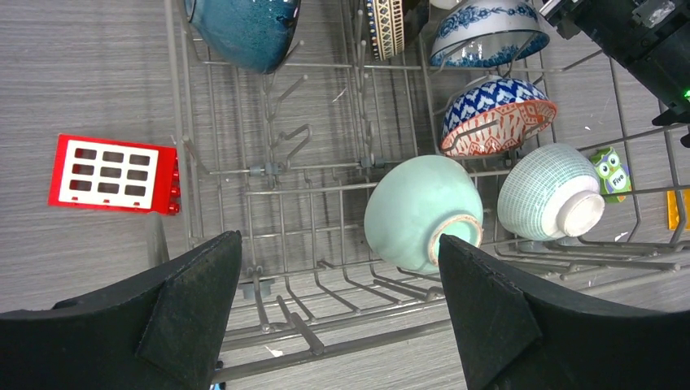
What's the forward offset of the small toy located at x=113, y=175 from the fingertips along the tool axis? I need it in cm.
around 13.5 centimeters
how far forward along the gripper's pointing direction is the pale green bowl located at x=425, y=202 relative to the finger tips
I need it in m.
around 0.108 meters
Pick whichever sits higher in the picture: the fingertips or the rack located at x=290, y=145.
the rack located at x=290, y=145
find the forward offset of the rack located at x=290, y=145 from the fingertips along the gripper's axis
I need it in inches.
around 8.4 inches
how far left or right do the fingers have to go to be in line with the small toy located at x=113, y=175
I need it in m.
0.206 meters to the left
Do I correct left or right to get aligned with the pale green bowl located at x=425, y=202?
right
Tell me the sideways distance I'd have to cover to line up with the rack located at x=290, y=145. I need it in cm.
5.7 centimeters to the left
